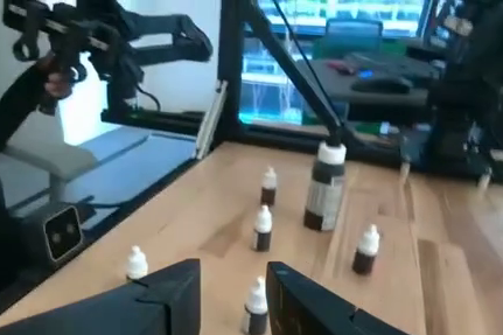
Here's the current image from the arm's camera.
With x increasing to the right across the image, is the x-coordinate of the cap at (253,299) greater than that of the small dark bottle at (367,250)? -> no
From this camera angle, which side of the cap at (253,299) should you search to find the small dark bottle at (367,250): right or left? -> right
